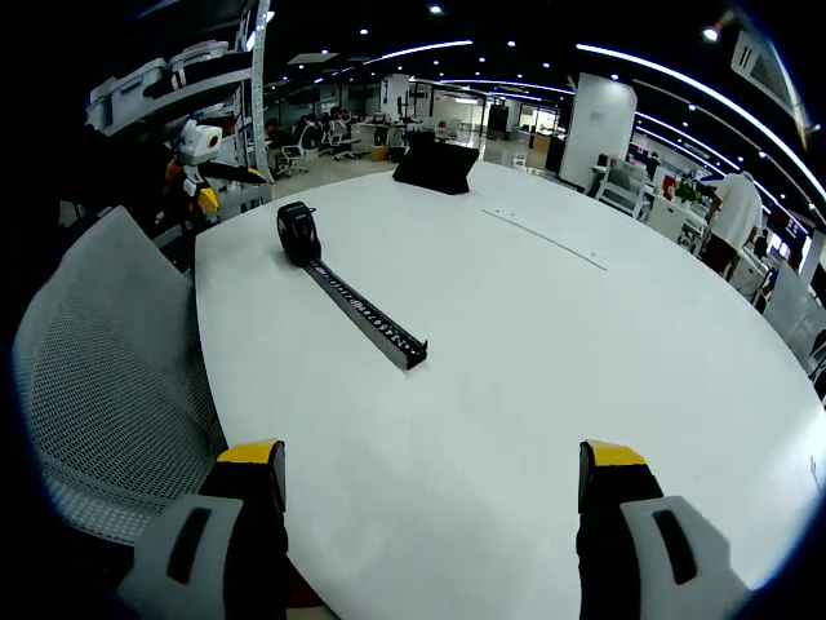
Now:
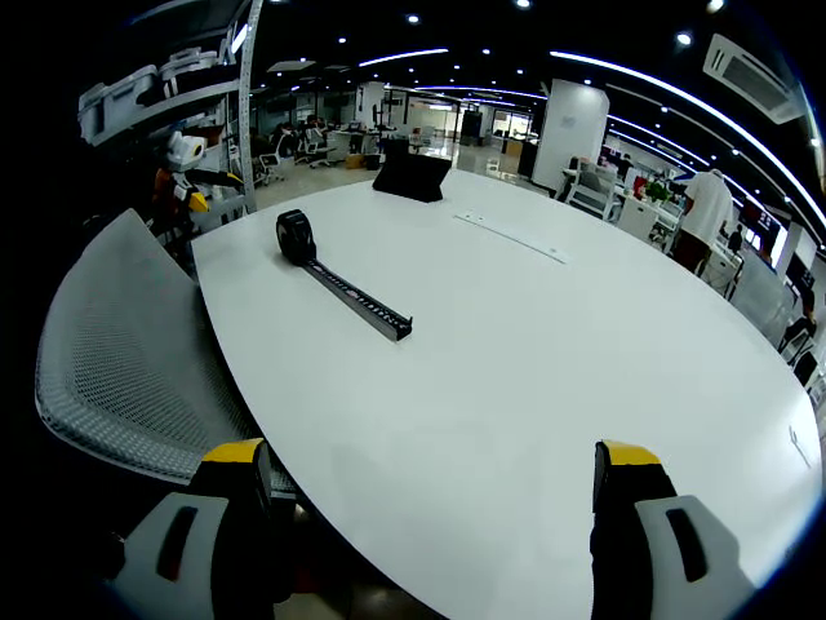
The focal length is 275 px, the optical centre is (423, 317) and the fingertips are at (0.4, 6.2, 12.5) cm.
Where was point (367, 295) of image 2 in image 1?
[374, 307]
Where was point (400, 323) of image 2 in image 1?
[412, 347]
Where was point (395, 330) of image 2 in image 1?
[405, 356]
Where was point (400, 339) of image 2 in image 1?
[411, 368]
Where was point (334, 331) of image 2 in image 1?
[333, 351]
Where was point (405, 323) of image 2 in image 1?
[419, 348]
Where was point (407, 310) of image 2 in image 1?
[420, 332]
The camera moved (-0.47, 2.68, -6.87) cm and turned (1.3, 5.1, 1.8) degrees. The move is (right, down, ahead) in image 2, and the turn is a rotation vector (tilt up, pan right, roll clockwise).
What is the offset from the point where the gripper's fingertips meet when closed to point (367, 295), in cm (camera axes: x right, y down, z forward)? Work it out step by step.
Match in image 1: (374, 307)
Lens distortion: small
Corrected for the turn = (374, 307) rotated by (-1.3, -5.1, -1.8) degrees = (348, 315)
Shift in y = 315 − 295 = 20 px
Pixels from centre = 315 − 317 = -2 px
Depth = (focal length × move down − pixels from centre × move ahead) / shift = (275 × 2.68 − (-2) × (-6.87)) / 20 = (737 − 13.74) / 20 = 723.26 / 20 = 36.2 cm
Right of the camera ≈ -7.6 cm
Down from the camera ≈ -2.9 cm
From the fingertips = (right, down, depth) − fingertips = (-7.6, -2.9, 36.2) − (0.4, 6.2, 12.5) = (-8.0, -9.1, 23.7) cm
Would closing now pinch that exact spot? no
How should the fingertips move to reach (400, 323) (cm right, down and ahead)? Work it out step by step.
Match in image 1: (412, 347)
Lens distortion: small
Corrected for the turn = (412, 347) rotated by (-1.3, -5.1, -1.8) degrees = (388, 354)
Shift in y = 354 − 323 = 31 px
Pixels from centre = 354 − 317 = 37 px
Depth = (focal length × move down − pixels from centre × move ahead) / shift = (275 × 2.68 − 37 × (-6.87)) / 31 = (737 − (-254.19)) / 31 = 991.19 / 31 = 32.0 cm
Right of the camera = (x − centre x) × depth / focal length = (400 − 423) × 32.0 / 275 = -2.7 cm
Down from the camera = (y − centre y) × depth / focal length = (323 − 317) × 32.0 / 275 = 0.7 cm
From the fingertips = (right, down, depth) − fingertips = (-2.7, 0.7, 32.0) − (0.4, 6.2, 12.5) = (-3.1, -5.5, 19.5) cm
Would closing now pinch that exact spot? no
